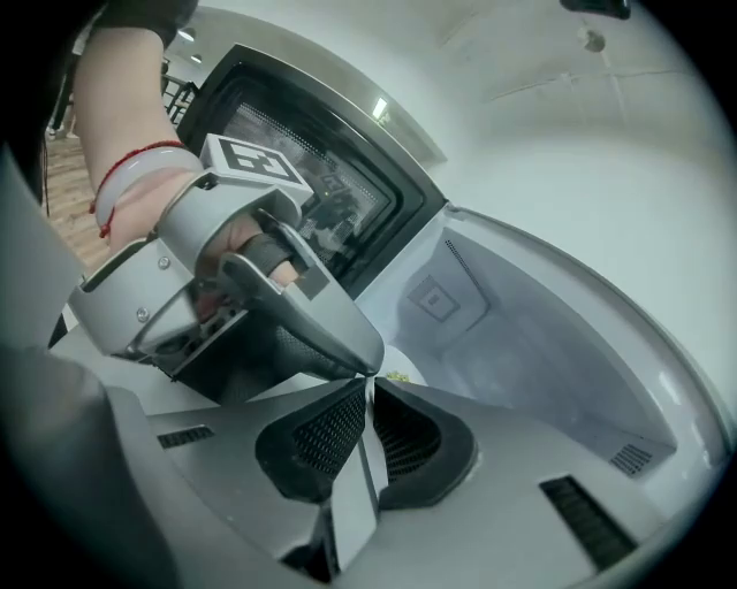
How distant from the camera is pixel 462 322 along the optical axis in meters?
0.356

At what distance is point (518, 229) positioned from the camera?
118mm

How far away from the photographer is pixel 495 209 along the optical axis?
106.6 cm

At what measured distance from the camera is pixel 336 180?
179mm

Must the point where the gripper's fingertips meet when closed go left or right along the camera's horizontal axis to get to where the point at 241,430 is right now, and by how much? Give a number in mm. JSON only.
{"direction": "left", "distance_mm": 39}

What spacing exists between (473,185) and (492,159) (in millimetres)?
466

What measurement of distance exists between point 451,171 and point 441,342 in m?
2.319

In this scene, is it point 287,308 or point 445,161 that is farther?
point 445,161

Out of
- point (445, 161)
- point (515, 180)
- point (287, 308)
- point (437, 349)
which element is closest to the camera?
point (287, 308)

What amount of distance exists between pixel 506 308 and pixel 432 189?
26.2 centimetres

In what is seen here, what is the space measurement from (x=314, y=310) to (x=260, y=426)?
0.183 ft

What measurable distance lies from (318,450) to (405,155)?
25.3 cm

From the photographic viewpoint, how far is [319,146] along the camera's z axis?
153mm

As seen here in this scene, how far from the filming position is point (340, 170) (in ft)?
0.568

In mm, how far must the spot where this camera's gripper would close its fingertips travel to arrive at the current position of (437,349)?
325

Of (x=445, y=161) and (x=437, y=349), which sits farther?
(x=445, y=161)

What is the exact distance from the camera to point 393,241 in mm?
210

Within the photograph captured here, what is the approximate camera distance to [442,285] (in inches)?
11.59

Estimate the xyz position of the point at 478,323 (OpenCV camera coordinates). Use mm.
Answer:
(243, 65, 350)

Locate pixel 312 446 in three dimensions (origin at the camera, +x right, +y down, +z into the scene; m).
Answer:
(-0.026, 0.069, 0.063)

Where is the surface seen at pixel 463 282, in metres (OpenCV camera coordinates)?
(0.161, -0.021, 0.278)

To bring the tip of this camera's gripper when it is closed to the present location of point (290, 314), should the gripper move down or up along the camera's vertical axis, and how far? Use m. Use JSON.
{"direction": "up", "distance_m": 0.044}

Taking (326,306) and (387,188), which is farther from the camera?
(387,188)

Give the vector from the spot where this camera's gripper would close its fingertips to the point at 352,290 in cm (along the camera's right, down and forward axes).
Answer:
(-1.5, -5.9, 13.3)

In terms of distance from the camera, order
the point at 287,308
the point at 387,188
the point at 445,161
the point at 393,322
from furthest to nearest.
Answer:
the point at 445,161, the point at 393,322, the point at 387,188, the point at 287,308

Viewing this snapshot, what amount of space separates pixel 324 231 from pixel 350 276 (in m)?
0.067

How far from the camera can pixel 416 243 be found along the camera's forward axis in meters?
0.213
